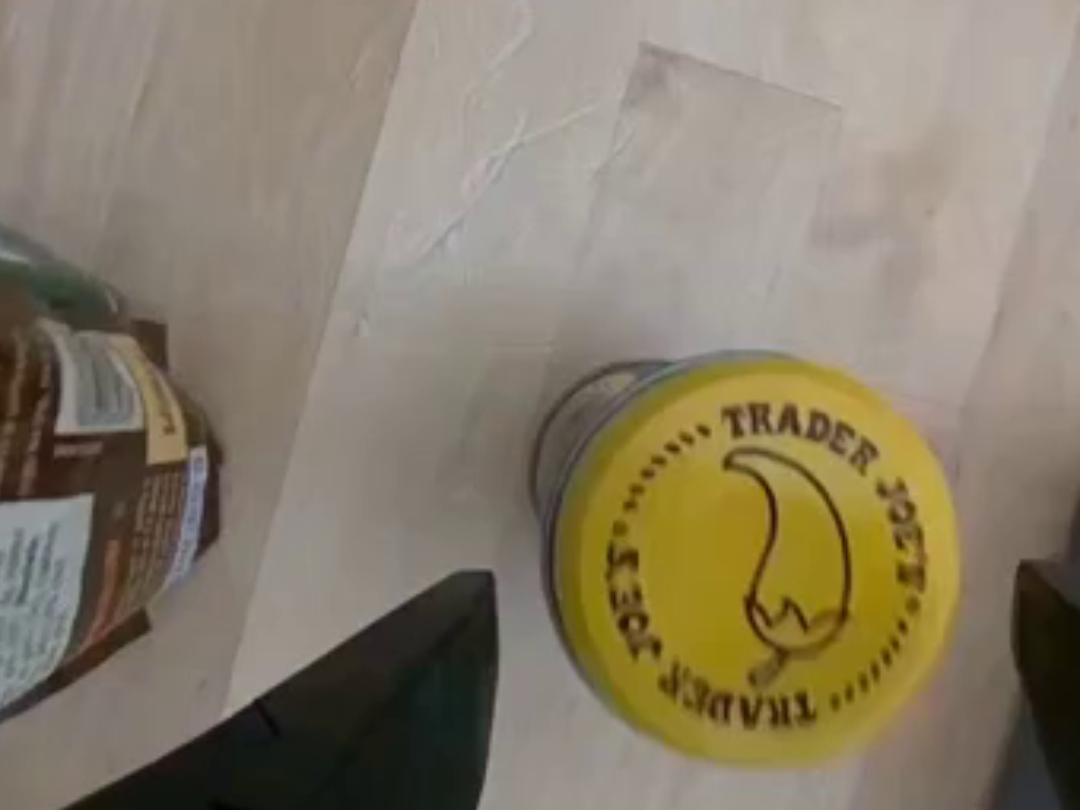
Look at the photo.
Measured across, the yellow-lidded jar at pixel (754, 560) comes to 0.049 meters.
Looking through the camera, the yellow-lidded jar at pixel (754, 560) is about 0.118 meters away.
